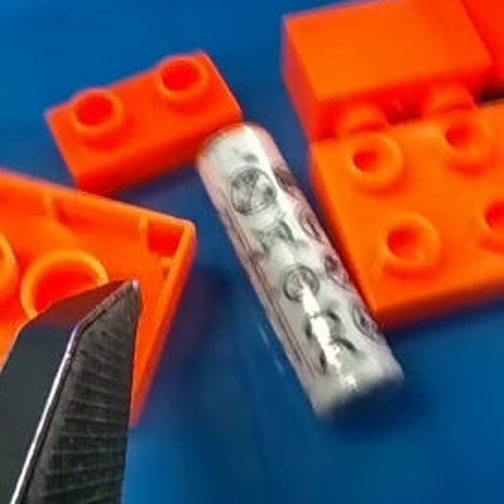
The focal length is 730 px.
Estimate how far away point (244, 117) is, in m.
0.14
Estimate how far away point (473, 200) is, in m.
0.12
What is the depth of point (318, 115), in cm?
13.0
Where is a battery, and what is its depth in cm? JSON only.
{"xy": [336, 351], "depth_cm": 10.9}
